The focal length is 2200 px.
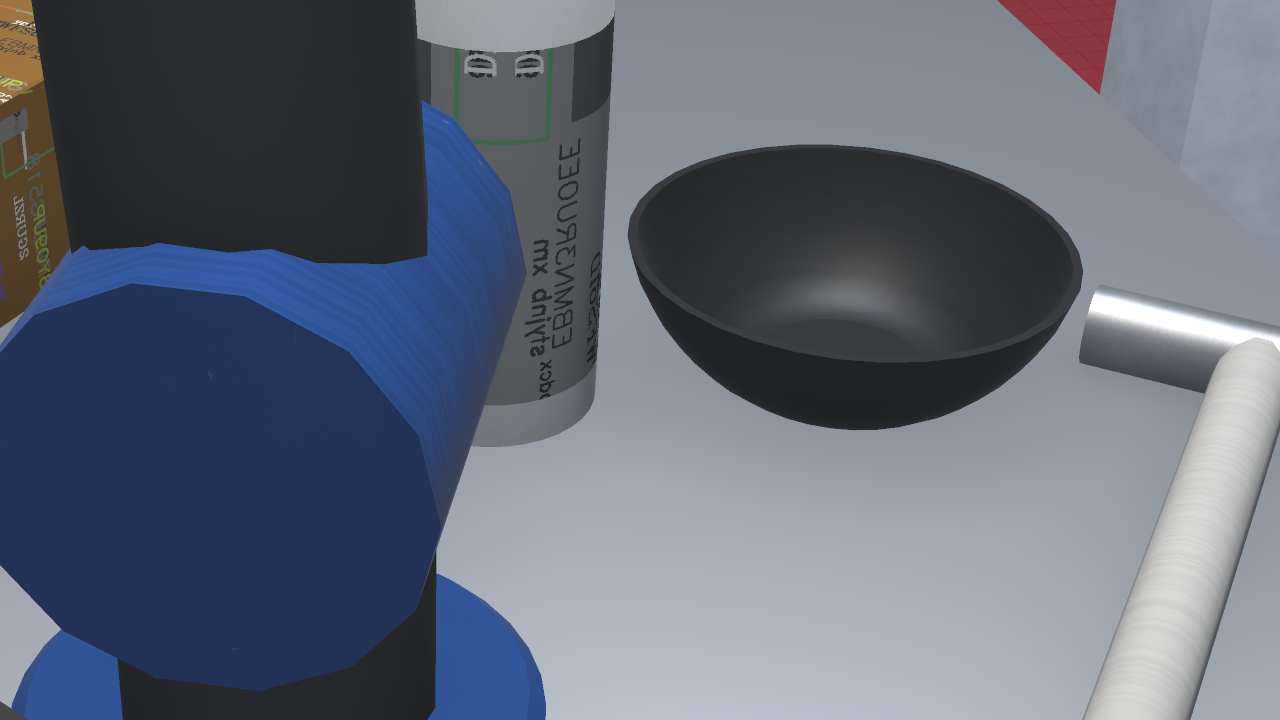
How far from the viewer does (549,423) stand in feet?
2.203

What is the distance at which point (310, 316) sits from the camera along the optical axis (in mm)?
404

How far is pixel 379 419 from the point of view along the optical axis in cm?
40.9

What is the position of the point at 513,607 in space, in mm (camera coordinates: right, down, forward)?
(-35, 68, 601)

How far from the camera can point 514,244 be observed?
49.7cm

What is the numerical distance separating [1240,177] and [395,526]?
2.134m

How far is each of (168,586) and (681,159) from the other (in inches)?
17.34

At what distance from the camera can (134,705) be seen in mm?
490

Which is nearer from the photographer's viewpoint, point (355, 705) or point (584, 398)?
point (355, 705)

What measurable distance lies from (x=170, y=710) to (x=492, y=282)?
11.6cm

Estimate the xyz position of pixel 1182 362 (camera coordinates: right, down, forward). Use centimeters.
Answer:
(17.4, 0.1, 70.4)

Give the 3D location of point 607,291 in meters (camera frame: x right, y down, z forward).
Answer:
(-0.011, -0.023, 0.754)

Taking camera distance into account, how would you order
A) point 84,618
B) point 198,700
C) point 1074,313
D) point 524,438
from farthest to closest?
1. point 1074,313
2. point 524,438
3. point 198,700
4. point 84,618

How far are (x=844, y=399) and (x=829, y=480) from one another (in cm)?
3.1

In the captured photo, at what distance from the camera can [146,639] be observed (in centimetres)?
44.3

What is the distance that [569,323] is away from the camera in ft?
2.158

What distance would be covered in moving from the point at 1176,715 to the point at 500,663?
0.551 ft

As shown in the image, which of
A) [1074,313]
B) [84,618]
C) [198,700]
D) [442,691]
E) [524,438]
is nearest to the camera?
[84,618]

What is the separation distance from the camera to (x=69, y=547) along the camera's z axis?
433mm

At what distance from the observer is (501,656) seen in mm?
528

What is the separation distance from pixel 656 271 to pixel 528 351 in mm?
68

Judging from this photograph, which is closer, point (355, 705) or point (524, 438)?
point (355, 705)
